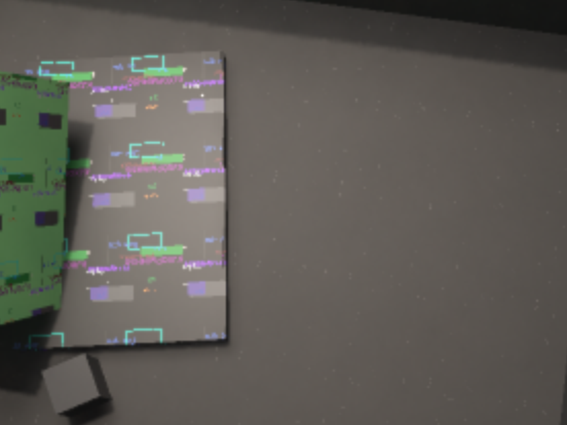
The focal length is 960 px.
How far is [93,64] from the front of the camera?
580 mm

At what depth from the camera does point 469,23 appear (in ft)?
1.88

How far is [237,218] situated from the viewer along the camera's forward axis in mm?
555

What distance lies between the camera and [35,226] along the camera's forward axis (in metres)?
0.51

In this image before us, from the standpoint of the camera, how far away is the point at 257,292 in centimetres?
54.2

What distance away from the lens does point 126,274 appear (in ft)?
1.78

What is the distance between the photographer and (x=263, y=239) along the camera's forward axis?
1.804 feet

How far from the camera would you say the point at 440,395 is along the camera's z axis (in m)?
0.52
